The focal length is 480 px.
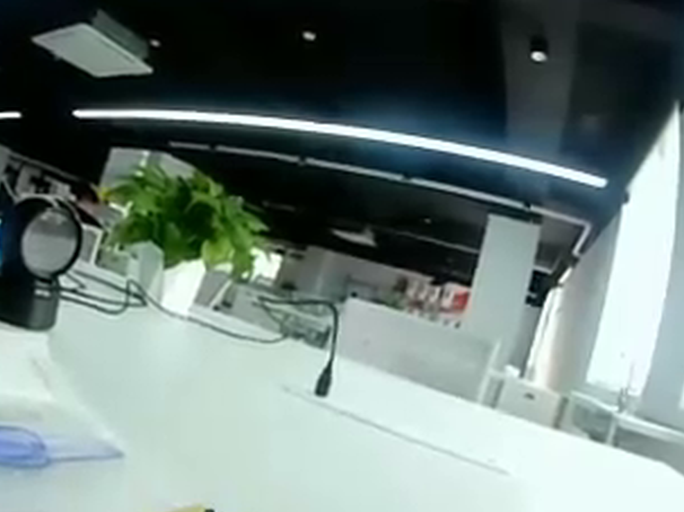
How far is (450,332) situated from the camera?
1.223 metres

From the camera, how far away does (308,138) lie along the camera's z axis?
15.422 feet

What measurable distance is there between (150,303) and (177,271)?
9.1 centimetres

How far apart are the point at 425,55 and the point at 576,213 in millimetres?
2650

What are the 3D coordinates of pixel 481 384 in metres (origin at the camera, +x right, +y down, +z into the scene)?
(0.357, 0.307, 1.123)

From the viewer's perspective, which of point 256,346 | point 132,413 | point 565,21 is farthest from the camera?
point 565,21

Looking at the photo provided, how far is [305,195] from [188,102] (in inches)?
62.86

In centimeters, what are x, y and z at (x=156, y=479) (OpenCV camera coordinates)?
(-9.0, 11.5, 21.1)

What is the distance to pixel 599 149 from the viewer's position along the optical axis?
3.454m

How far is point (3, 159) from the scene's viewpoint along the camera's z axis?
440.1 cm

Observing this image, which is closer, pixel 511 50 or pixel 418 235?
pixel 511 50

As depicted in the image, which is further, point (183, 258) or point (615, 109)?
point (615, 109)

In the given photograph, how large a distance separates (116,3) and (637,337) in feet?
14.577

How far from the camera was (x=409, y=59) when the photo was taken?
320.3 centimetres

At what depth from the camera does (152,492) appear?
0.641 ft

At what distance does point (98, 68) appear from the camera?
154.47 inches

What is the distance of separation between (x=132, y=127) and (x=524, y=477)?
200.42 inches

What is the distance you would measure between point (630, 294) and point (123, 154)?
16.374 feet

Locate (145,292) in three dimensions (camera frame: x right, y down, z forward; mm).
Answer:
(-438, 80, 1008)

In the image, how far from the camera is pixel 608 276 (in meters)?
3.938

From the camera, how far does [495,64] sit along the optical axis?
9.699 ft

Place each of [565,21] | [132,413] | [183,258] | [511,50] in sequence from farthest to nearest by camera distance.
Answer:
1. [511,50]
2. [565,21]
3. [183,258]
4. [132,413]

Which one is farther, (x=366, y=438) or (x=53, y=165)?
(x=53, y=165)
